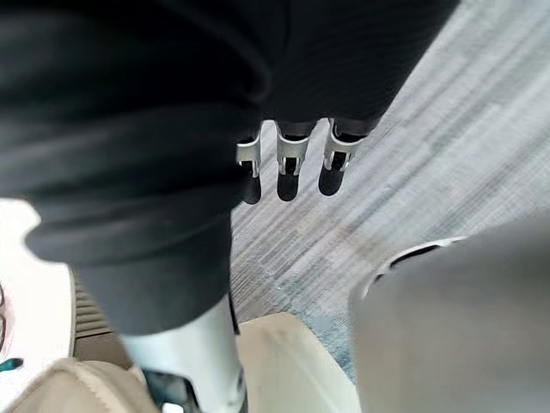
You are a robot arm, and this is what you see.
- The spot at [463, 381] vs the spot at [144, 328]: how much deeper into the scene is the first, in centimetres?
- by 7.0 centimetres
- Which one's nearer, the spot at [235, 378] or the spot at [300, 317]?
- The spot at [235, 378] is nearer the lens.
- Can you tell how far the spot at [45, 346] is from the camera, in centimetres?
- 45.0 centimetres.
- Let me know how far beyond the spot at [459, 354] the spot at [435, 145] sits along the viewing direction. In centimetres, please.
- Depth difference is 39.1 centimetres.
- how far between the spot at [459, 354] and the spot at [235, 378]
In centimetres, please.
- Around 12.8 centimetres.
